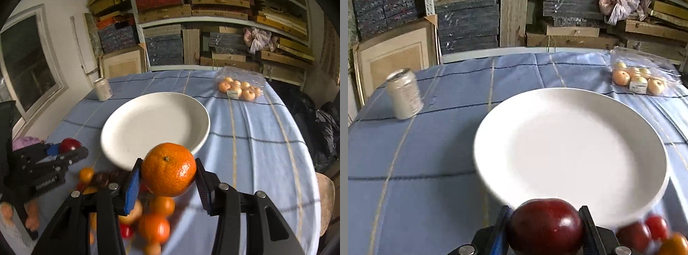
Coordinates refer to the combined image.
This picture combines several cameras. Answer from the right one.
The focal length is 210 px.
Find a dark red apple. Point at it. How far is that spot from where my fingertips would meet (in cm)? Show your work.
Where the fingertips would meet: at (545, 213), depth ≈ 13.1 cm
Dark red apple: at (545, 231), depth ≈ 9.2 cm
Ahead = object depth - fingertip depth = 9.2 - 13.1 = -3.9 cm
Right of the fingertips ≈ 0.0 cm
Down from the fingertips ≈ -0.1 cm
Distance = sqrt(ahead^2 + right^2 + down^2) = sqrt((-3.9)^2 + 0.0^2 + (-0.1)^2) = 3.9 cm
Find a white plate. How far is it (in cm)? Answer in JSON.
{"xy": [568, 148], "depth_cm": 30.0}
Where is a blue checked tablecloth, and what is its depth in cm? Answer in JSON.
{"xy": [402, 199], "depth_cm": 23.0}
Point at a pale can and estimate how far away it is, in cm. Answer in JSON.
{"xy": [404, 94], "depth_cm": 31.2}
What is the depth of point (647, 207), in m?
0.200
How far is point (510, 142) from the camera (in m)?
0.296
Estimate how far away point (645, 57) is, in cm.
44.9
